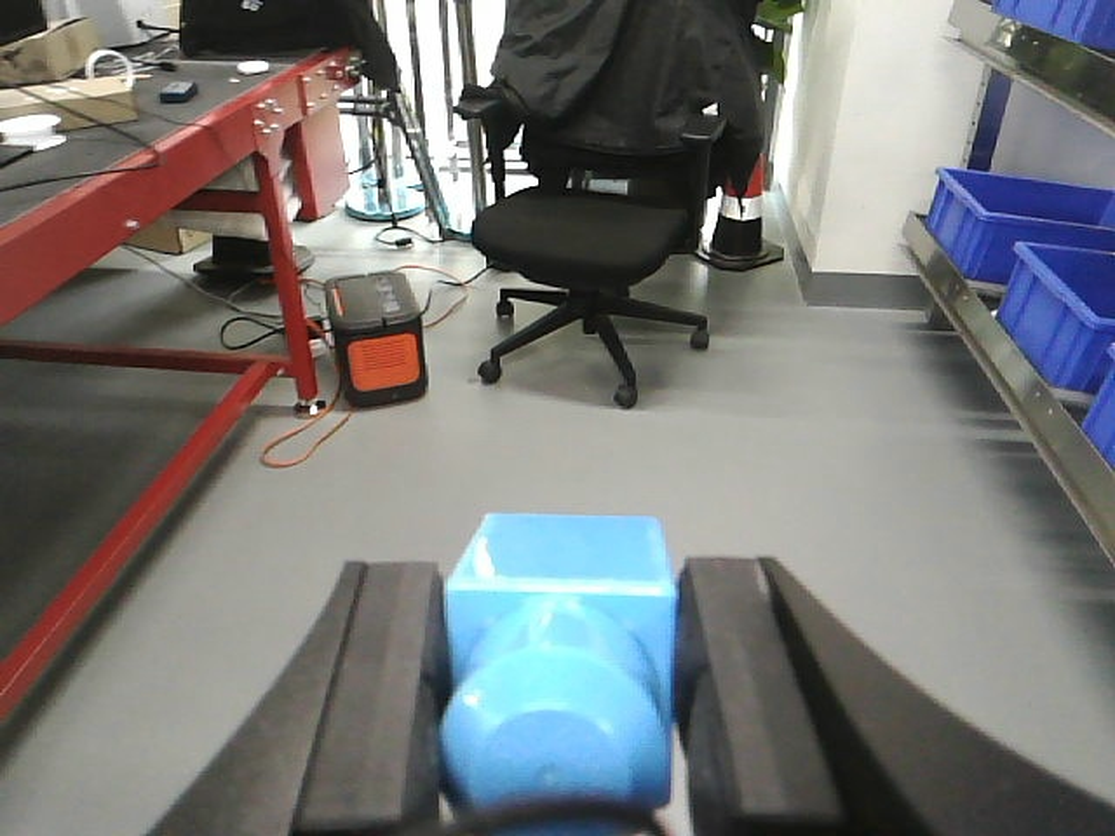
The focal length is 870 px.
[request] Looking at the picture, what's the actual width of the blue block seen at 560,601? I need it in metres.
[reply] around 0.026 metres
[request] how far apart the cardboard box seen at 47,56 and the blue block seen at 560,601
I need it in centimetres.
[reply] around 201.5 centimetres
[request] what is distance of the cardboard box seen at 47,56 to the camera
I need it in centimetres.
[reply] around 172.3 centimetres
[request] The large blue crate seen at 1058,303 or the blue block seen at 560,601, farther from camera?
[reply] the large blue crate
